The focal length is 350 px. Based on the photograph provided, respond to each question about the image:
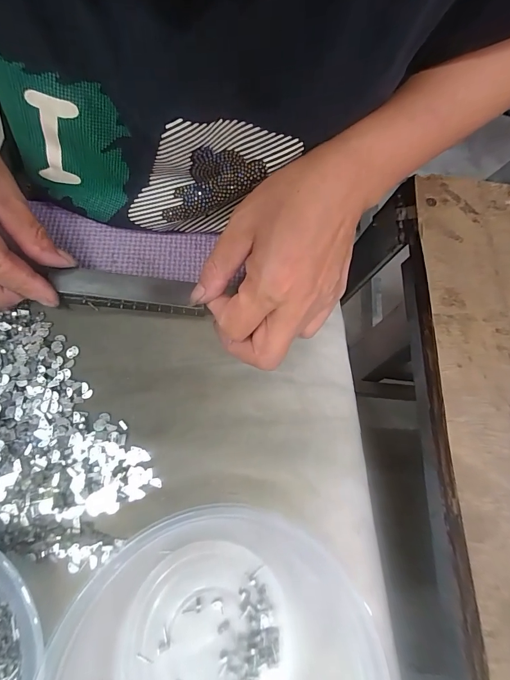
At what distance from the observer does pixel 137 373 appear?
217 mm

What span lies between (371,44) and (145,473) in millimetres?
240

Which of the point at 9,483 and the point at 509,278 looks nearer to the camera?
the point at 9,483

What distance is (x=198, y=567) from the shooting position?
0.659ft

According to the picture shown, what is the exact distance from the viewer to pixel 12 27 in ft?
0.46

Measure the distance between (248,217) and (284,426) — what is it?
0.13 m

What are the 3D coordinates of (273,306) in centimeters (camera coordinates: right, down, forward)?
(0.9, -1.9, 17.9)

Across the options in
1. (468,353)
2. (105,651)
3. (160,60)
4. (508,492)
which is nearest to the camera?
(160,60)

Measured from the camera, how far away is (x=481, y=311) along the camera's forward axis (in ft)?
0.77

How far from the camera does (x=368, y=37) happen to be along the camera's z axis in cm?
14.3

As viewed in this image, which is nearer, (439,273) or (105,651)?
(105,651)

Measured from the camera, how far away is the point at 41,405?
196mm

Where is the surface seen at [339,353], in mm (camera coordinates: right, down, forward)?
(58, 7, 250)

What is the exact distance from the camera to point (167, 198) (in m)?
0.22

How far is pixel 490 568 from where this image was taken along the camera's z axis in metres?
0.19

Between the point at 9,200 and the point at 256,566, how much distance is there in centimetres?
24.7

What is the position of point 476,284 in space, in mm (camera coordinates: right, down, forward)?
(148, -40, 241)

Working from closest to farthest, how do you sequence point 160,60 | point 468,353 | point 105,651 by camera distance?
point 160,60 → point 105,651 → point 468,353

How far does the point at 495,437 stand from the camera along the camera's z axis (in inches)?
8.38

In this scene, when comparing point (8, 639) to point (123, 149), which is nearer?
point (8, 639)

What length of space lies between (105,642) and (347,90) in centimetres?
29.3

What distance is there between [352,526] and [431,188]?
0.24 m

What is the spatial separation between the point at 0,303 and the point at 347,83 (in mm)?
219
